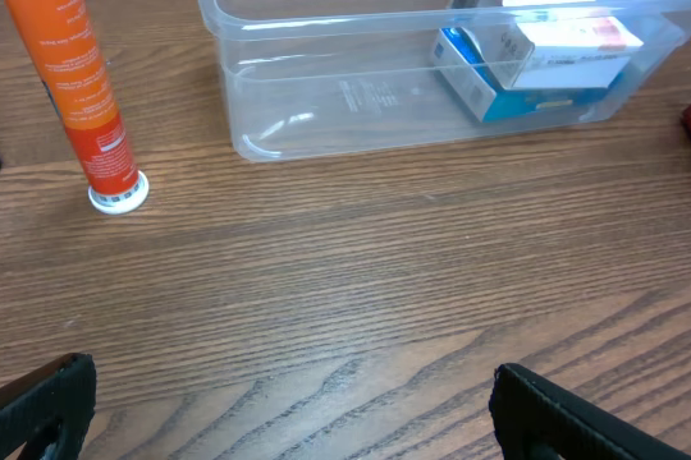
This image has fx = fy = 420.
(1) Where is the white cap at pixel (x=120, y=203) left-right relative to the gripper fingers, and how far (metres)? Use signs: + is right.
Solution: -0.098
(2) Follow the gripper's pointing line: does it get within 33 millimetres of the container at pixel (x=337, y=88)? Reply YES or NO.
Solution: NO
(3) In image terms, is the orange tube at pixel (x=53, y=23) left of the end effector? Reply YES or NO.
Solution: YES
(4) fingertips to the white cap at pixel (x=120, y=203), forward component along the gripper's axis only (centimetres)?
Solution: 15.0
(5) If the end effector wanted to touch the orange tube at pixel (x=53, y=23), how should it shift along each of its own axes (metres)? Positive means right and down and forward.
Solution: [-0.090, -0.074, 0.103]
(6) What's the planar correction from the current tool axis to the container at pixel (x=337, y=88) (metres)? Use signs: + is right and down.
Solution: [0.025, -0.042]
